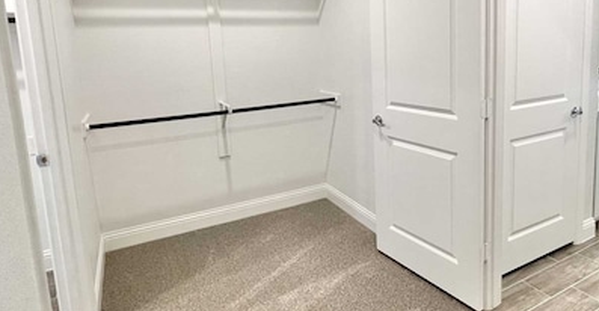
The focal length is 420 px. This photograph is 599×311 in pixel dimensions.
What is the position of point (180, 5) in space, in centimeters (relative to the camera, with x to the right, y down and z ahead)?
(-84, -108, 305)

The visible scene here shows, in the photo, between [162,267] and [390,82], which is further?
[162,267]

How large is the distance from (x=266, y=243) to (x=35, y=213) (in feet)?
6.10

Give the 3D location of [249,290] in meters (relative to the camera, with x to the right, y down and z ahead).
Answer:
(-0.27, 0.76, 2.53)

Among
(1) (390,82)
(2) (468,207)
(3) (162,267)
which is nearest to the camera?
(2) (468,207)

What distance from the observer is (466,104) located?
1.95m

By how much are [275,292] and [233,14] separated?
2009 mm

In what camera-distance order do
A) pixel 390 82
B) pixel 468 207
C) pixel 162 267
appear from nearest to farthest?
pixel 468 207, pixel 390 82, pixel 162 267

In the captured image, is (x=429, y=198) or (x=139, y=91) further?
(x=139, y=91)

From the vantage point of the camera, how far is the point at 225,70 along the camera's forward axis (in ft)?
10.7

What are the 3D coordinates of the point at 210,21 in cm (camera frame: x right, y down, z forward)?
(-64, -99, 314)

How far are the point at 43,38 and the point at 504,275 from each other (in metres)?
2.64

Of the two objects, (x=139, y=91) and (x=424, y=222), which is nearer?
(x=424, y=222)

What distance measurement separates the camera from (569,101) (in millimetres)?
2371

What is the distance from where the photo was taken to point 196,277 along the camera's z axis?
2.73 metres

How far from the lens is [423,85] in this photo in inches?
86.2

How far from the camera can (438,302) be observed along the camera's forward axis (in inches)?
88.0

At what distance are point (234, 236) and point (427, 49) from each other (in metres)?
1.97

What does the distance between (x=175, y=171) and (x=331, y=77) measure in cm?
140

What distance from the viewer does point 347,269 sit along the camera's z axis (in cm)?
265

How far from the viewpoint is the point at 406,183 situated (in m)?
2.47

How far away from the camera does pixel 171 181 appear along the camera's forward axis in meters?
3.29

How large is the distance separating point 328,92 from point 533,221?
1826 millimetres
